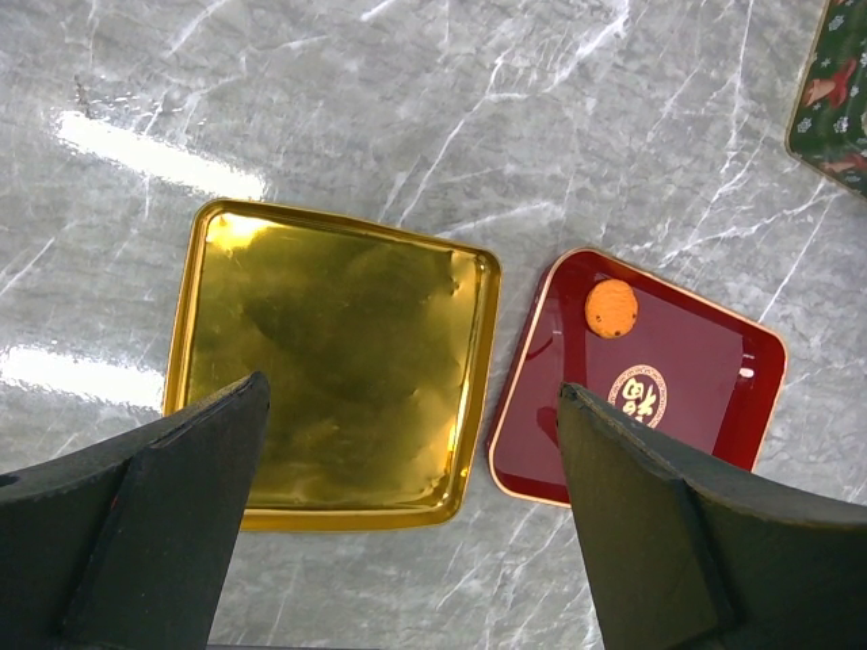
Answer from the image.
fingertips to the plain round orange cookie along approach axis = 16 cm
distance, fingertips to the red tray at pixel (702, 369) = 34 cm
range to the gold tray at pixel (366, 318) from gripper tips = 17 cm
the plain round orange cookie offset left or right = 13 cm right
